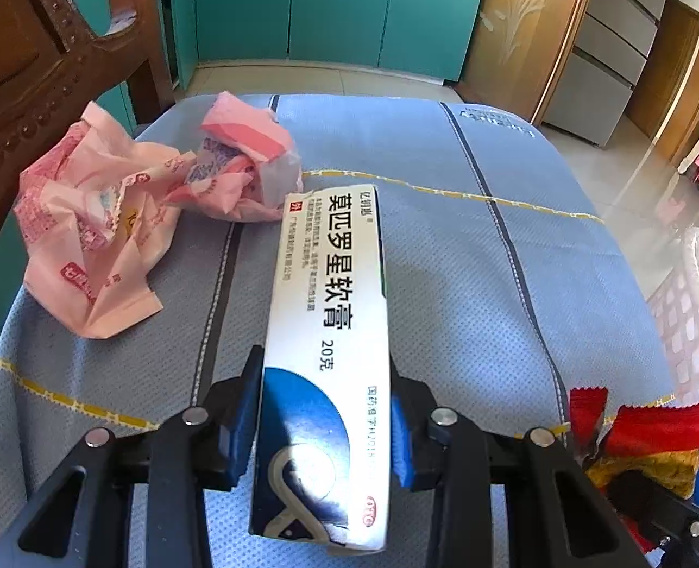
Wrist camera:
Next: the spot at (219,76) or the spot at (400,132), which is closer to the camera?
The spot at (400,132).
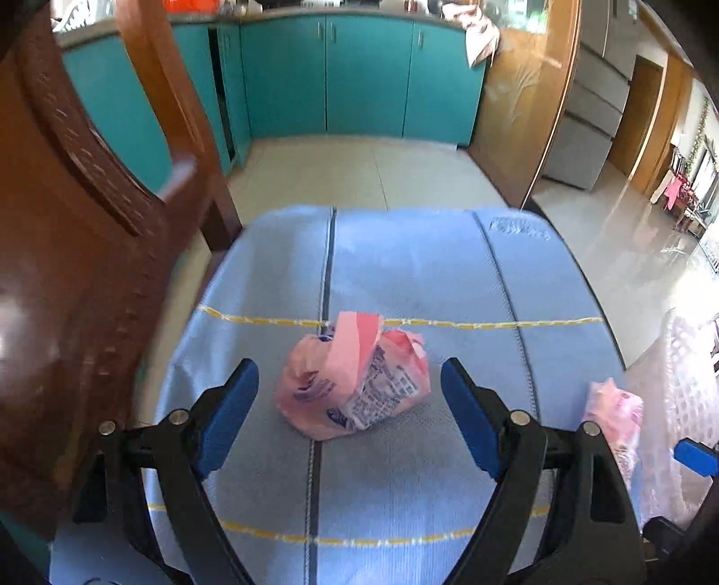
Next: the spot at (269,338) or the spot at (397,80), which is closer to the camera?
The spot at (269,338).
